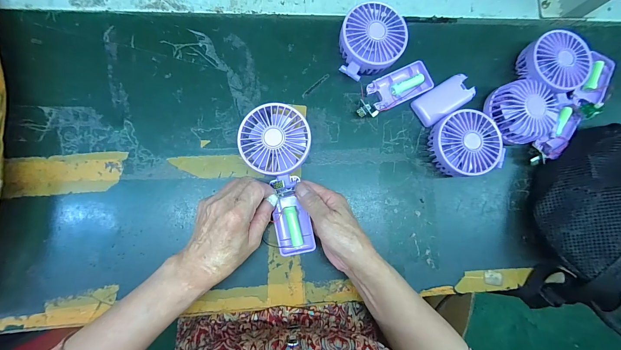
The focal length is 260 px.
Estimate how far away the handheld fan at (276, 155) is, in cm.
32.4
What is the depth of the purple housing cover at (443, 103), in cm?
37.8
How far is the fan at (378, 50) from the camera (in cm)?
36.1
